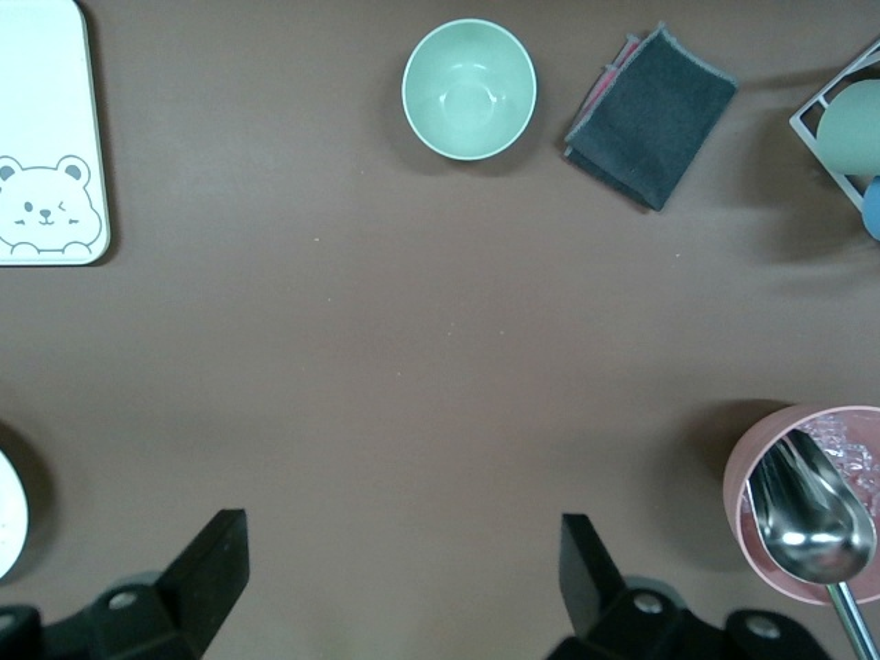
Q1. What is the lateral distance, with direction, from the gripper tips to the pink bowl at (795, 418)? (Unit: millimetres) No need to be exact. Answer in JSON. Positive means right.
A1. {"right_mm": 329}

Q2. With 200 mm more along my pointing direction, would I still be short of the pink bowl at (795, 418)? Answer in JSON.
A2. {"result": true}

